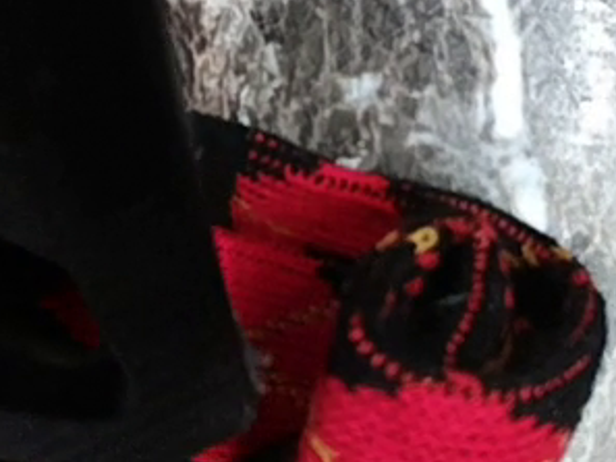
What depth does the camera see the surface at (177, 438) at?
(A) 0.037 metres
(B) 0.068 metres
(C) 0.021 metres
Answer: (B) 0.068 metres
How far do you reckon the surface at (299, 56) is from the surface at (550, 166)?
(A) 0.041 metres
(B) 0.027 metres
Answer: (A) 0.041 metres
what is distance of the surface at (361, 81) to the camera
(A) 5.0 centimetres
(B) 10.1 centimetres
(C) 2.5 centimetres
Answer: (B) 10.1 centimetres
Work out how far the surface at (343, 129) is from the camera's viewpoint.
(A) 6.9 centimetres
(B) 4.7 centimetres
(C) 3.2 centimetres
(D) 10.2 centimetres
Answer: (D) 10.2 centimetres
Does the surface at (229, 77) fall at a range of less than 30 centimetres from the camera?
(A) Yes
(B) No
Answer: (A) Yes
